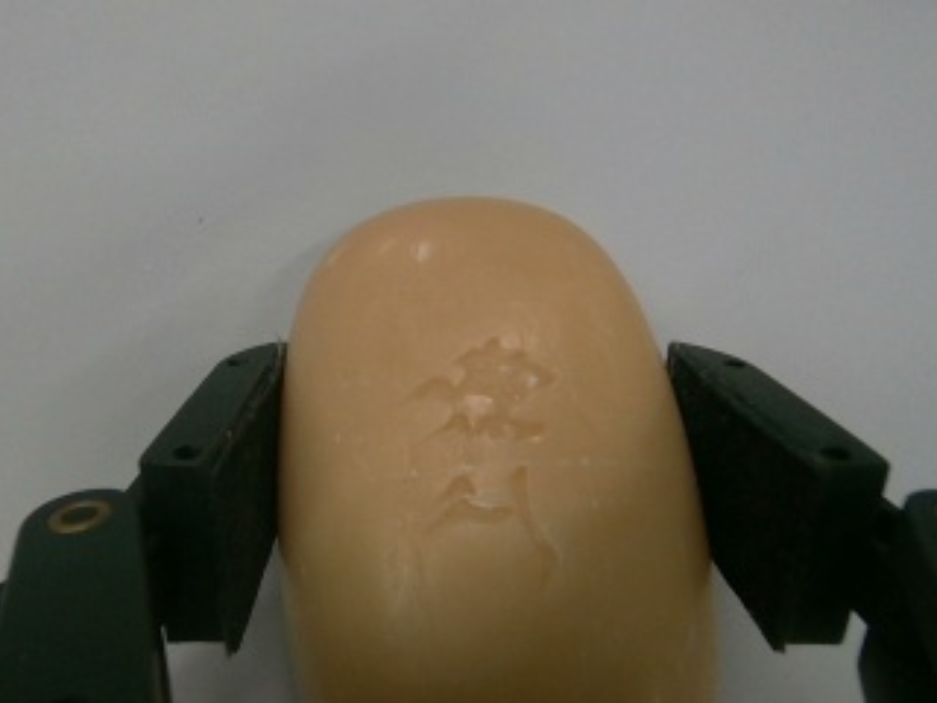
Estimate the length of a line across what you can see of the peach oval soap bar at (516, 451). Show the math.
True span ≈ 5.2 cm
Edges: (282, 451), (686, 451)
Span in the image = 686 - 282 = 404 px
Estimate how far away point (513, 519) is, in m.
0.069
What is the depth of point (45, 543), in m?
0.061
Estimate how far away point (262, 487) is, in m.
0.080
